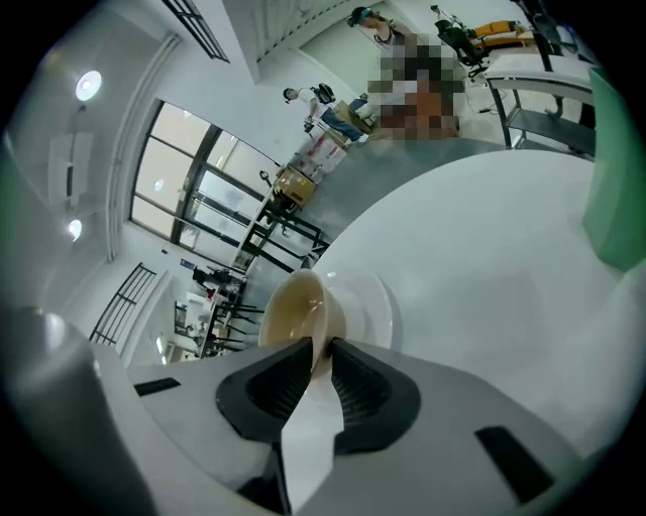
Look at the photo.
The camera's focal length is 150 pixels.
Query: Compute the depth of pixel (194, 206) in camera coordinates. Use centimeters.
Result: Depth: 315 cm.
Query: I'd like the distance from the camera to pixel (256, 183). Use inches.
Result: 131 in.
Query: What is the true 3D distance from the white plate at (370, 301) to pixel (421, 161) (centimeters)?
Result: Straight line: 152 cm.
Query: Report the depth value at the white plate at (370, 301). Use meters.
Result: 0.14 m.
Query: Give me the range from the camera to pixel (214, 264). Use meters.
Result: 4.07 m.
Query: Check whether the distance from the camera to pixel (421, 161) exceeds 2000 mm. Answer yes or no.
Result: No.
